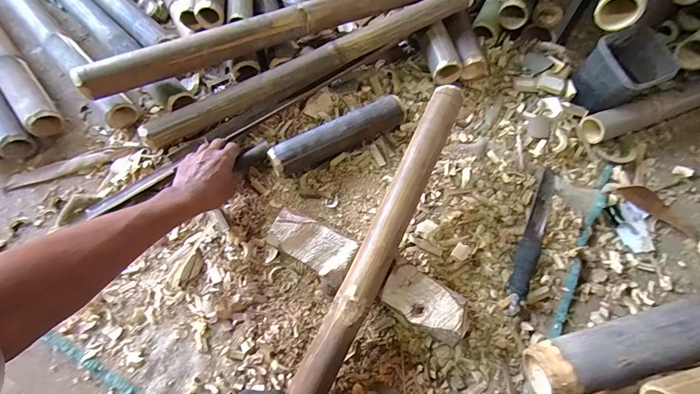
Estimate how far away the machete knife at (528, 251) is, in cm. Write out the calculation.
Edges: (553, 172), (509, 313)
Real size parallel to the image plane ≈ 25.3 cm
Size in the image = √((553 - 509)² + (313 - 172)²) = 148 px
Focal length ≈ 330 px
Distance from the camera = focal length · real size / size in the image = 330 · 25.3 / 148 = 56.4 cm
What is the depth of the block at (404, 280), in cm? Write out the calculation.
Edges: (271, 226), (467, 324)
Real size parallel to the image plane ≈ 34.9 cm
Size in the image = √((467 - 271)² + (324 - 226)²) = 219 px
Distance from the camera = focal length · real size / size in the image = 330 · 34.9 / 219 = 52.6 cm
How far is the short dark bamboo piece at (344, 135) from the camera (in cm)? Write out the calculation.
Edges: (272, 166), (404, 107)
Real size parallel to the image plane ≈ 26.6 cm
Size in the image = √((404 - 272)² + (166 - 107)²) = 145 px
Distance from the camera = focal length · real size / size in the image = 330 · 26.6 / 145 = 60.5 cm
